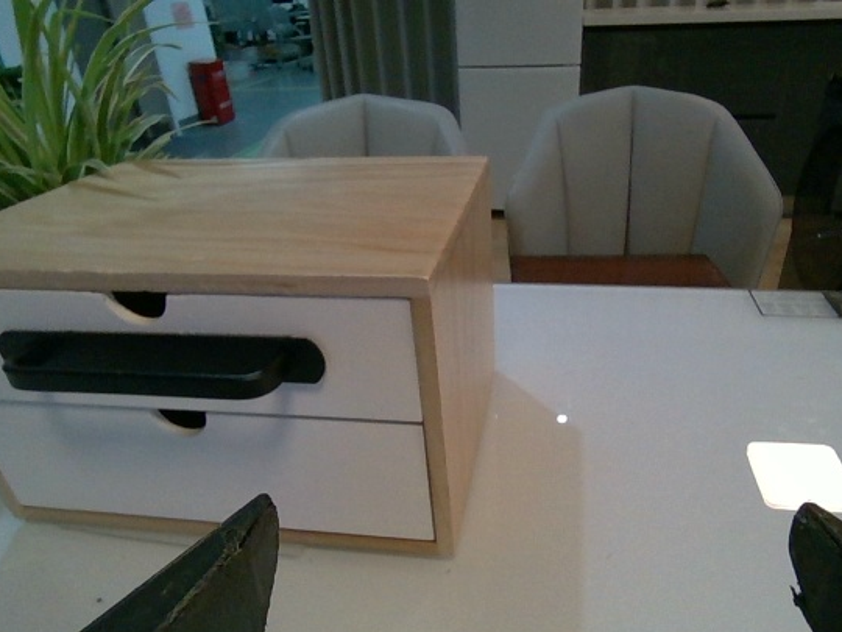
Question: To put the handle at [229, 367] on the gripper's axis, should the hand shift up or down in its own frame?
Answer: Down.

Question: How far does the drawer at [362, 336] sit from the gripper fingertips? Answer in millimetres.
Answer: 255 mm.

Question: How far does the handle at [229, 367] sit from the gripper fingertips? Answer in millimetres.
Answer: 278 mm.

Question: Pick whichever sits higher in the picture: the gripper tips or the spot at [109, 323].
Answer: The spot at [109, 323].

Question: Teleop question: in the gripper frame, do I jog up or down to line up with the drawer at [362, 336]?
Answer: Down.

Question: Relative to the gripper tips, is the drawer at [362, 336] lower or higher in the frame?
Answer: Higher.

